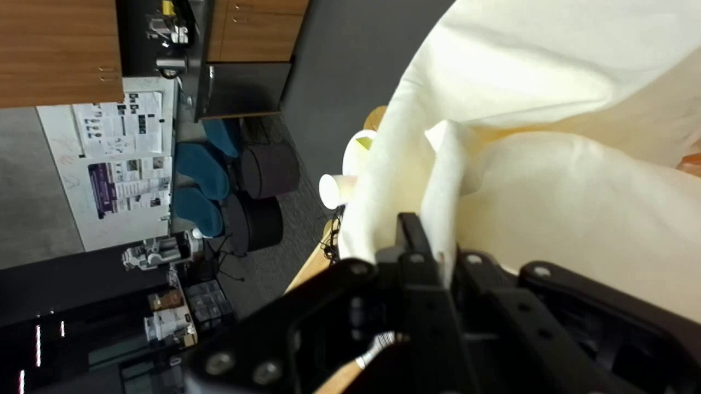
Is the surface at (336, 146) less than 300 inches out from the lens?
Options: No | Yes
Yes

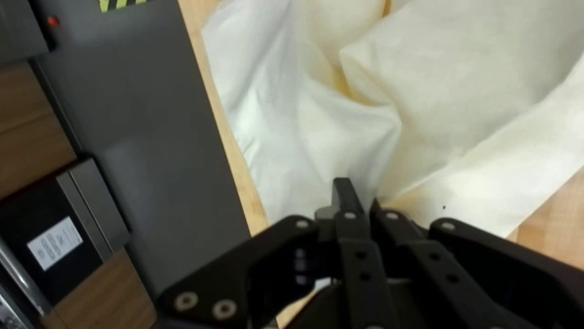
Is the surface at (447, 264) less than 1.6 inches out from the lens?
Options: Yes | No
No

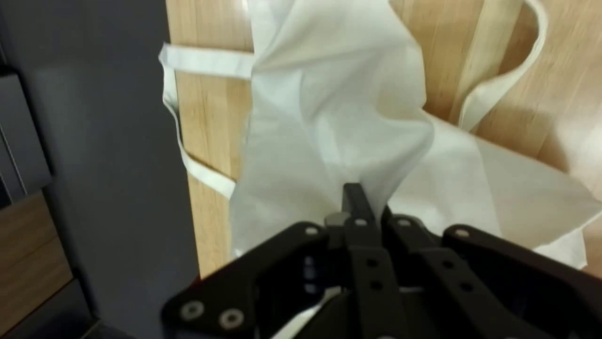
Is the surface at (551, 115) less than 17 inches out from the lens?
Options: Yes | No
Yes

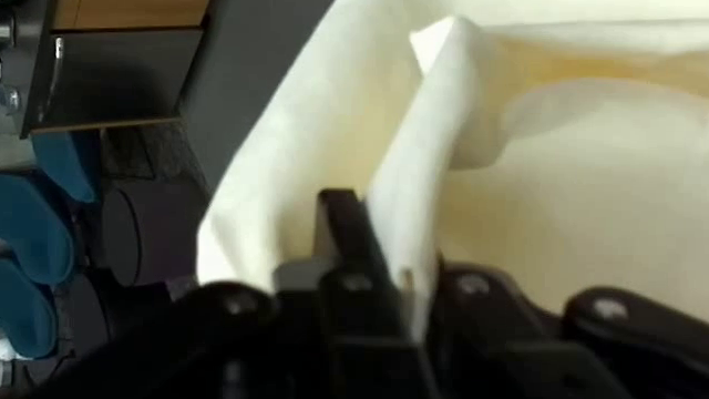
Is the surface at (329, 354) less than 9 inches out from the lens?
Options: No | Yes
Yes

